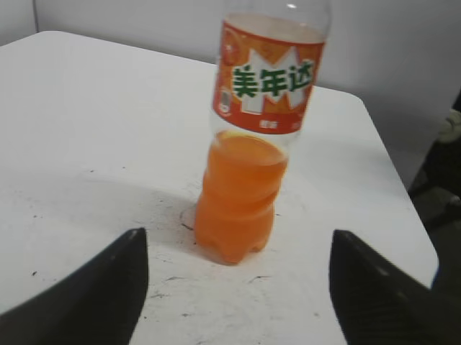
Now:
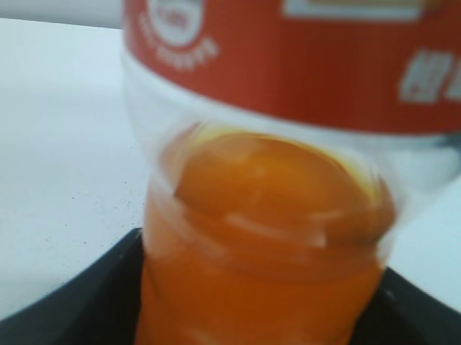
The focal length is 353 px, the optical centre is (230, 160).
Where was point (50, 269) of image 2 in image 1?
[153, 186]
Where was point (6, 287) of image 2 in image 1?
[136, 189]
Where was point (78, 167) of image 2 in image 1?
[164, 145]
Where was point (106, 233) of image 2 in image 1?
[178, 177]
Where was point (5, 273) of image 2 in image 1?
[134, 184]
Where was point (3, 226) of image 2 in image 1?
[131, 165]
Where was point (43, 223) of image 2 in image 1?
[149, 167]
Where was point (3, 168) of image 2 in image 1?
[128, 139]
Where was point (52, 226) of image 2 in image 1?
[153, 169]
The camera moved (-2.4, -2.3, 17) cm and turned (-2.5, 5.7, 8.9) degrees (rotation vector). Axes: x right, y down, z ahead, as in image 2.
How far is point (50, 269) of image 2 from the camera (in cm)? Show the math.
In image 1: (153, 186)
Lens distortion: small
Corrected for the turn = (153, 186) rotated by (2.5, -5.7, -8.9) degrees = (120, 186)
Disparity in y = 186 - 269 = -83 px
Pixels from centre = 186 - 160 = 26 px
Depth = (focal length · move down - pixels from centre · move ahead) / disparity = (353 · (-2.3) - 26 · 17) / (-83) = (-811.9 - 442) / (-83) = -1253.9 / (-83) = 15.1 cm
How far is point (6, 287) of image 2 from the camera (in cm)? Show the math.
In image 1: (136, 189)
Lens distortion: small
Corrected for the turn = (136, 189) rotated by (2.5, -5.7, -8.9) degrees = (102, 192)
Disparity in x = 102 - 6 = 96 px
Pixels from centre = 102 - 230 = -128 px
Depth = (focal length · move right - pixels from centre · move ahead) / disparity = (353 · (-2.4) - (-128) · 17) / 96 = (-847.2 - (-2176)) / 96 = 1328.8 / 96 = 13.8 cm
